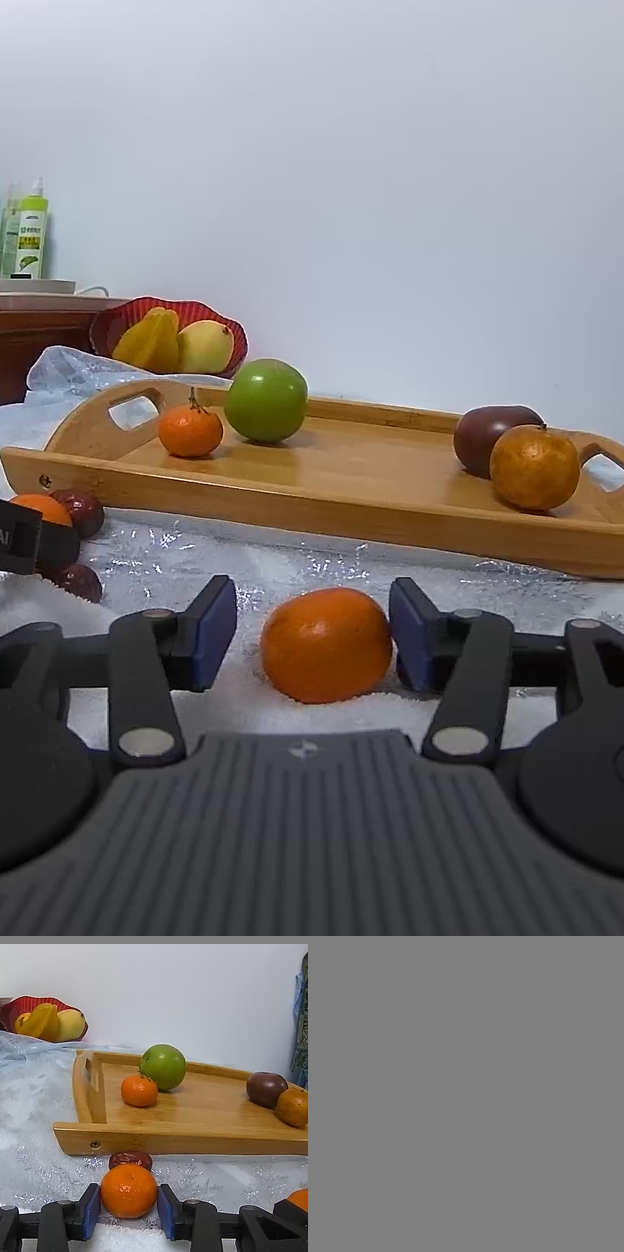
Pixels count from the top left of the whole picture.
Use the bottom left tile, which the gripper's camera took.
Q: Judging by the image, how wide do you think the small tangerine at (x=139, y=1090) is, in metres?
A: I'd say 0.040 metres.
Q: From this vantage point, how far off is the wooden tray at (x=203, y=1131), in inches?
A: Somewhere near 8.3 inches.
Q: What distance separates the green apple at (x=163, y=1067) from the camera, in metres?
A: I'd say 0.307 metres.
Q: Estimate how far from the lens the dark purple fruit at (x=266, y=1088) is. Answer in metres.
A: The dark purple fruit at (x=266, y=1088) sits about 0.332 metres away.
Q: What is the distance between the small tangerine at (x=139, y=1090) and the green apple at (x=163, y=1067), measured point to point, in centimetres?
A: Roughly 5.8 centimetres in a straight line.
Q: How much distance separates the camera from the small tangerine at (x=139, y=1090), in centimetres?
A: About 27.1 centimetres.
